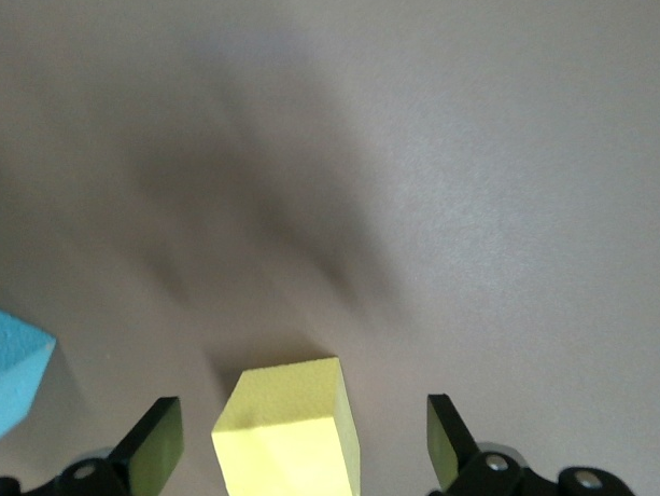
### What's the 3D distance the spot at column 261, row 97 to the spot at column 521, row 319 (centimetres)? Return JSON.
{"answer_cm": 18.6}

### how far away is the spot at column 261, row 97 from the camera in this shot
[centimetres] Return JSON.
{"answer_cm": 21.5}

### What's the range from the camera to the yellow block at column 289, row 430 (centimetres)? Return JSON.
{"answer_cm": 18.6}

